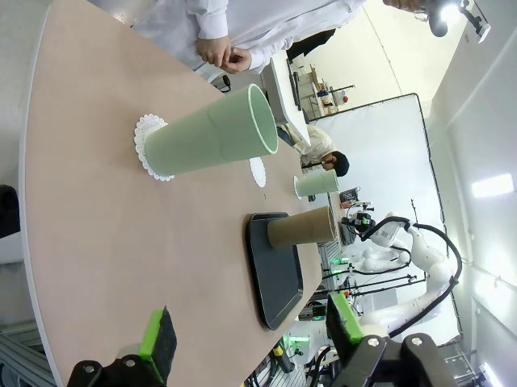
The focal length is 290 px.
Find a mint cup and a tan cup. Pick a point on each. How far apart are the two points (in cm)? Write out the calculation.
Mint cup: pixel (234, 129), depth ≈ 30.7 cm
Tan cup: pixel (313, 226), depth ≈ 65.8 cm
Gap across the image ≈ 20.7 cm
Depth gap = 65.8 − 30.7 = 35.1 cm
Total distance = √(gap across the image² + depth gap²) = √(20.7² + 35.1²) = 40.7 cm
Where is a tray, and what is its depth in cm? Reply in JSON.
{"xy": [275, 265], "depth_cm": 71.1}
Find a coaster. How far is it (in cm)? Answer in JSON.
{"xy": [149, 122], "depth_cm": 38.2}
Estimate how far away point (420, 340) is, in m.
0.08
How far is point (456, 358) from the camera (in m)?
3.00
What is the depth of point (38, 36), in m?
0.22
